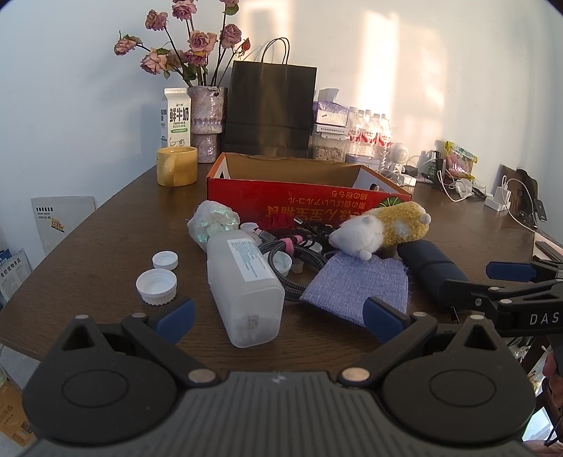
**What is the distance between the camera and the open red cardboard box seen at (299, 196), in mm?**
379mm.

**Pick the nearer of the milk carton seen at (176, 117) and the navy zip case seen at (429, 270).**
The navy zip case.

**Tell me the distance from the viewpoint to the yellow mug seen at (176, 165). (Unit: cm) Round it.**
52cm.

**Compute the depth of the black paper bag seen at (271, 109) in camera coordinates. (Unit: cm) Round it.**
73cm.

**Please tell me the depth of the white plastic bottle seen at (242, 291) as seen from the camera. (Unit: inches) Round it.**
7in.

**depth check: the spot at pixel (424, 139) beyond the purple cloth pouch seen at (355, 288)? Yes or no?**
Yes.

